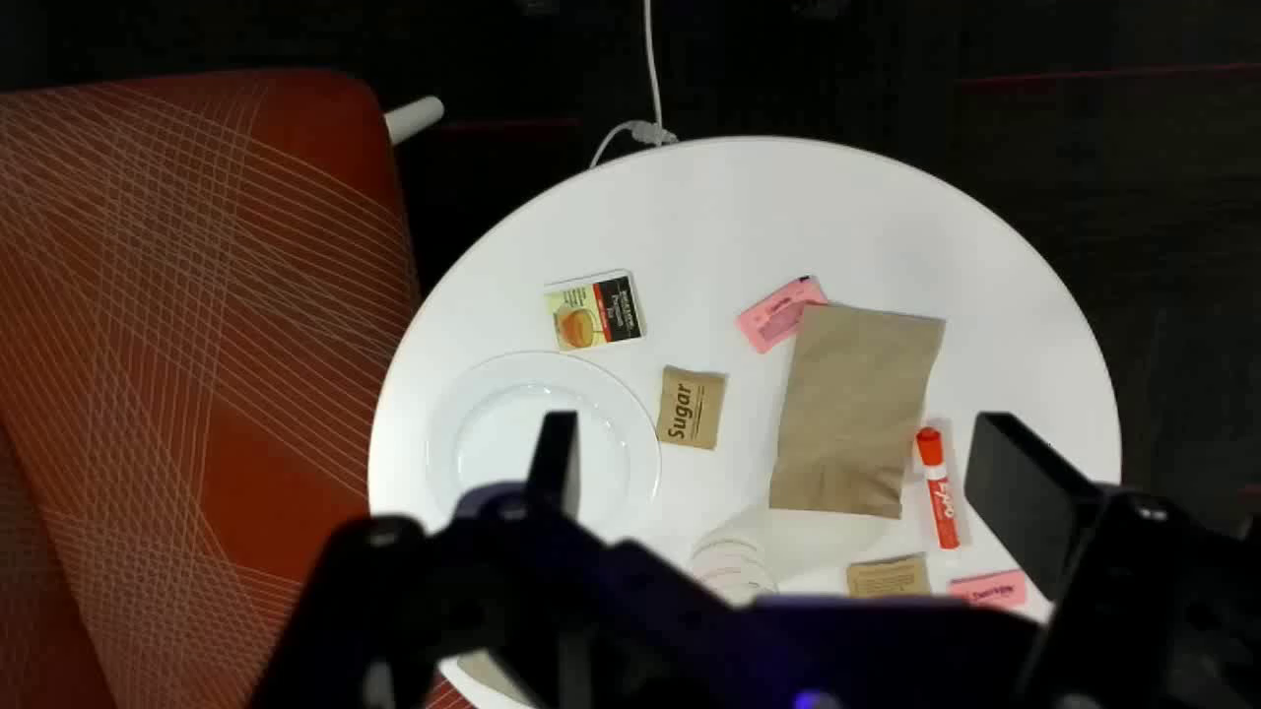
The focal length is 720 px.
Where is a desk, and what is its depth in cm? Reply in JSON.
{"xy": [729, 223], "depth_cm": 51.0}
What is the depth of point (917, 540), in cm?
59.3
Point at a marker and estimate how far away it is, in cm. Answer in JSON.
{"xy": [937, 488], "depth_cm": 56.5}
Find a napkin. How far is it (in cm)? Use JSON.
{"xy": [858, 404], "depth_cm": 54.5}
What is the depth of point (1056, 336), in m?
0.53
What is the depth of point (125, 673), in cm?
102.8
